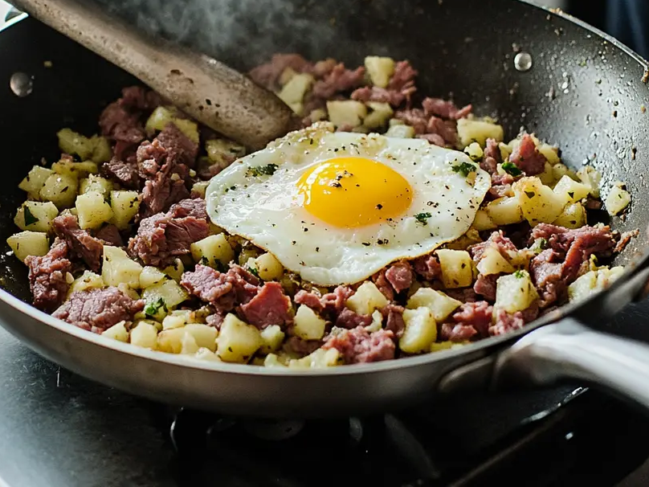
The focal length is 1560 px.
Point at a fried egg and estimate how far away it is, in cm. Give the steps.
Location: (345, 200)
Endpoints: (207, 206), (484, 194)
Apparent size = √((484 − 207)² + (206 − 194)²) = 277 px
Real size ≈ 11.8 cm
Distance from the camera = focal length × real size / apparent size = 1560 × 11.8 / 277 = 66.5 cm
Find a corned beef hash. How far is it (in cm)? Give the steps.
Location: (311, 227)
Endpoints: (12, 237), (629, 237)
Apparent size = 629 − 12 = 617 px
Real size ≈ 25.7 cm
Distance from the camera = focal length × real size / apparent size = 1560 × 25.7 / 617 = 65.0 cm
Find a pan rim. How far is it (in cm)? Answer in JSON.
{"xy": [226, 366], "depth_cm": 49.9}
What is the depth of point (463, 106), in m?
0.736
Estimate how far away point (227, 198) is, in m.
0.666
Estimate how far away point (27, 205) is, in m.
0.658
